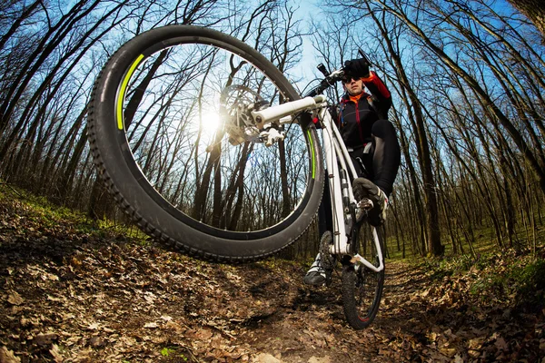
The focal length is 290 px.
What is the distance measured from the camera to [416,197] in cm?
1369

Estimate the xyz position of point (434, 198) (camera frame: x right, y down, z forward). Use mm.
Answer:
(6245, 647, 11039)

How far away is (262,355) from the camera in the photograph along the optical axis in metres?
3.49

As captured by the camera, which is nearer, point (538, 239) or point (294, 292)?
point (294, 292)

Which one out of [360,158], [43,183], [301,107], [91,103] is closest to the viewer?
[91,103]

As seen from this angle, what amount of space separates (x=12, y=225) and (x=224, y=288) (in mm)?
4196

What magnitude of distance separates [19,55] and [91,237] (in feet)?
44.2

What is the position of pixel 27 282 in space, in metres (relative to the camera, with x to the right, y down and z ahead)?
(-2.98, 1.23, 3.49)

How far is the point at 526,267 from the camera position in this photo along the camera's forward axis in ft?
14.3

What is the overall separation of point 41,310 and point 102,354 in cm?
88

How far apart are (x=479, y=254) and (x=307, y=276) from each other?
875 centimetres

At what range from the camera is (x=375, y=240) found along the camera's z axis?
2.96m

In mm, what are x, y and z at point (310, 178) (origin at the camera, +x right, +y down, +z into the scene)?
(284, -24, 2158)

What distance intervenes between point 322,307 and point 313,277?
3.42 meters

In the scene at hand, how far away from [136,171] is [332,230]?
153 cm

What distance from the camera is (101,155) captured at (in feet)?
3.83

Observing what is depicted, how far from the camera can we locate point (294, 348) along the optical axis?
143 inches

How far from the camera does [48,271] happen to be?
13.0 feet

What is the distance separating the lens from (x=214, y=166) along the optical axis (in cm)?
186

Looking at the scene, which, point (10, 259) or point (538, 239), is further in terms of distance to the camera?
point (538, 239)

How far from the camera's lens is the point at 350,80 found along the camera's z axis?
2609 millimetres

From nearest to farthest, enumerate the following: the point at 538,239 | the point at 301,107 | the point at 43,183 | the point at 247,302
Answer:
the point at 301,107 < the point at 247,302 < the point at 538,239 < the point at 43,183
